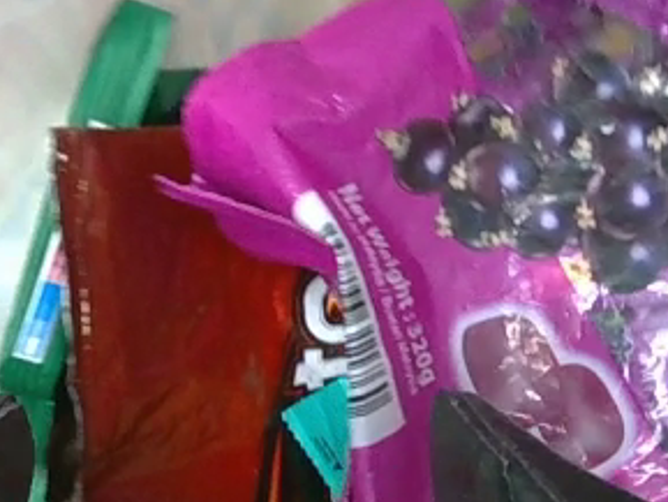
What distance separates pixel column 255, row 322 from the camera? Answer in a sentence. Seen from the camera, pixel column 255, row 322 lies at a depth of 0.245 metres.
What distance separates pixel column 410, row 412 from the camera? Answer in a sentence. Seen from the camera, pixel column 410, row 412 lies at a depth of 0.167 metres.
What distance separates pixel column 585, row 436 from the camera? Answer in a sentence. Seen from the camera, pixel column 585, row 436 lies at a depth of 0.172 metres.
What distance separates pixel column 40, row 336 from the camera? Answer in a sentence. Seen from the camera, pixel column 40, row 336 lies at a depth of 0.193 metres.
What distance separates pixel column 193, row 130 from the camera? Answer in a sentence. Seen from the camera, pixel column 193, row 130 lies at a depth of 0.184 metres.
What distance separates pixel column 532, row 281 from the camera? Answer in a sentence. Seen from the camera, pixel column 532, row 281 lies at a depth of 0.179 metres.
